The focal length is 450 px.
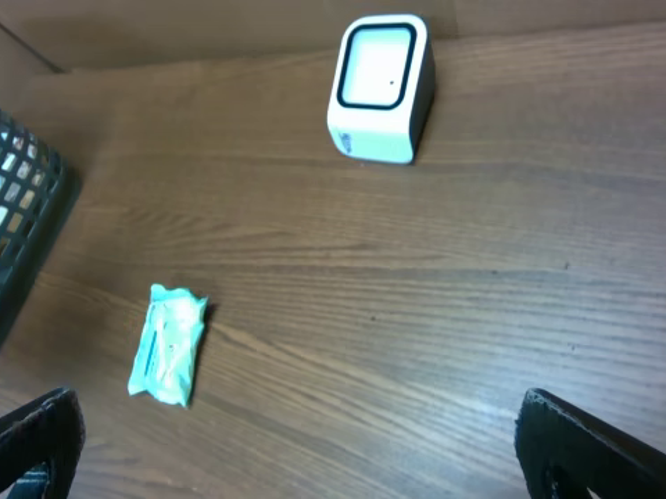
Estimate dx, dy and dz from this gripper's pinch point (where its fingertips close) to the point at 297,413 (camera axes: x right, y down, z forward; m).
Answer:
(-0.027, 0.122, 0.333)

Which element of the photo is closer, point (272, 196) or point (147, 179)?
point (272, 196)

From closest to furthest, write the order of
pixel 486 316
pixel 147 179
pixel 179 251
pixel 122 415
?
pixel 486 316
pixel 122 415
pixel 179 251
pixel 147 179

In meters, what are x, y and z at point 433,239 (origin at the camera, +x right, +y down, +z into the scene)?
(0.095, -0.010, 0.440)

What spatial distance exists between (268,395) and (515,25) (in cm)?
45.8

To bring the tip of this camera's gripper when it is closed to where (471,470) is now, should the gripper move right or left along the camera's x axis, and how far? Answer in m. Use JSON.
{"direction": "right", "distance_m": 0.115}

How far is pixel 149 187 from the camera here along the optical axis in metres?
0.620

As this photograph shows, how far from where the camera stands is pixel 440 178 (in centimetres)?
46.0

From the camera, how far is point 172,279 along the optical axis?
21.45 inches

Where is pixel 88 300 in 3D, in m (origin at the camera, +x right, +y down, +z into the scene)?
(-0.335, 0.069, 0.589)

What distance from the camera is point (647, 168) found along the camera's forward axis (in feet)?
1.293

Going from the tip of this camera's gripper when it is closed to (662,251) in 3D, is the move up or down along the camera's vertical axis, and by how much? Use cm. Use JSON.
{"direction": "up", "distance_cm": 3.3}

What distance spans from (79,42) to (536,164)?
779mm

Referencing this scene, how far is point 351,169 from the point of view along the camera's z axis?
50.3 centimetres

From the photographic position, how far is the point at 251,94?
1.997ft

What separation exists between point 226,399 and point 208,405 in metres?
0.023

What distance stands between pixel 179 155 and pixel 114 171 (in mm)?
129

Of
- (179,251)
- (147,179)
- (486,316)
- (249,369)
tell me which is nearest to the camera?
(486,316)

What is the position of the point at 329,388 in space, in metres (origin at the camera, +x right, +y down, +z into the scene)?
(-0.004, 0.131, 0.425)

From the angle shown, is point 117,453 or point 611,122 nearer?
point 611,122

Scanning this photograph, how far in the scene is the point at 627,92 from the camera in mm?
423

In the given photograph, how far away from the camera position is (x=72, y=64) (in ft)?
2.750

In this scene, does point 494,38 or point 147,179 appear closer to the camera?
point 494,38

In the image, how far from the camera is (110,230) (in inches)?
24.49

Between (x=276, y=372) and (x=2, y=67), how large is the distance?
87.5 centimetres

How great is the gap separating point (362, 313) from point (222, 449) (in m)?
0.196

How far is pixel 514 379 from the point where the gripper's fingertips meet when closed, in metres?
0.326
